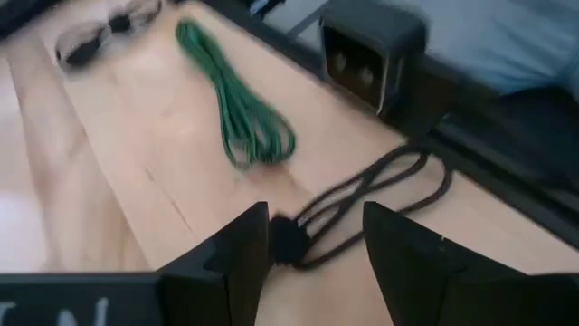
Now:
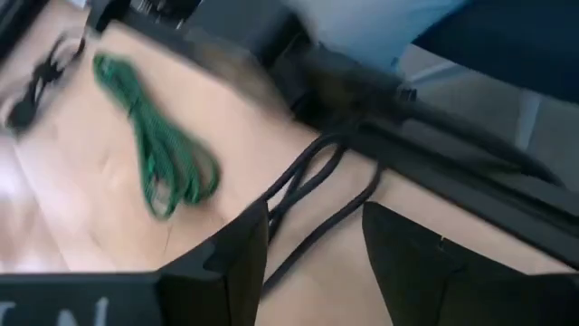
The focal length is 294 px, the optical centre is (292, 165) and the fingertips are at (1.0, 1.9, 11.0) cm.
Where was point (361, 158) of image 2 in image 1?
[434, 158]
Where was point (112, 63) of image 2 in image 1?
[197, 31]
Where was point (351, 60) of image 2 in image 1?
[457, 71]
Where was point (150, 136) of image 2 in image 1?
[232, 99]
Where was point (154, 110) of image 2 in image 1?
[236, 79]
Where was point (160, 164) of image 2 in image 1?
[241, 124]
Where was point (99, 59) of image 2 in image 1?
[183, 25]
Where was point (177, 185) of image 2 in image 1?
[258, 144]
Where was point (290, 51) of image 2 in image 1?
[406, 53]
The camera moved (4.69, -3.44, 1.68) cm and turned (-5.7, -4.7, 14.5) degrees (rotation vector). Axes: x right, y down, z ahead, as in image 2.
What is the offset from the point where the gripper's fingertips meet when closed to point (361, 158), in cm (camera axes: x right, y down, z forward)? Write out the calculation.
In image 1: (434, 158)
Lens distortion: small
Without the rotation = (434, 158) rotated by (5.7, 4.7, -14.5) degrees = (456, 87)
Shift in x = 456 - 361 = 95 px
Pixels from centre = 456 - 292 = 164 px
Depth = (focal length · move right - pixels from centre · move ahead) / shift = (294 · 4.69 - 164 · 1.68) / 95 = (1378.86 - 275.52) / 95 = 1103.34 / 95 = 11.6 cm
Right of the camera = (x - centre x) · depth / focal length = (361 - 292) · 11.6 / 294 = 2.7 cm
Down from the camera = (y - centre y) · depth / focal length = (158 - 165) · 11.6 / 294 = -0.3 cm
Offset = (right, down, depth) - fingertips = (2.7, -0.3, 11.6) - (1.0, 1.9, 11.0) = (1.7, -2.2, 0.6) cm
Is that point where the fingertips would close? no
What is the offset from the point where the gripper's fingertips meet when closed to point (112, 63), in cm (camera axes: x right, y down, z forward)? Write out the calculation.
In image 1: (197, 31)
Lens distortion: small
Without the rotation = (197, 31) rotated by (5.7, 4.7, -14.5) degrees = (185, 25)
Shift in x = 185 - 112 = 73 px
Pixels from centre = 185 - 292 = -107 px
Depth = (focal length · move right - pixels from centre · move ahead) / shift = (294 · 4.69 - (-107) · 1.68) / 73 = (1378.86 - (-179.76)) / 73 = 1558.62 / 73 = 21.4 cm
Right of the camera = (x - centre x) · depth / focal length = (112 - 292) · 21.4 / 294 = -13.1 cm
Down from the camera = (y - centre y) · depth / focal length = (63 - 165) · 21.4 / 294 = -7.4 cm
Offset = (right, down, depth) - fingertips = (-13.1, -7.4, 21.4) - (1.0, 1.9, 11.0) = (-14.1, -9.3, 10.4) cm
Is that point where the fingertips would close? no
